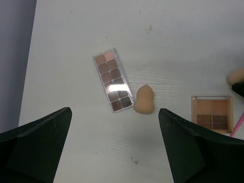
Are my finger tips less than 31 centimeters off from the long palette at pixel (x=113, y=81)? (Y/N)

Y

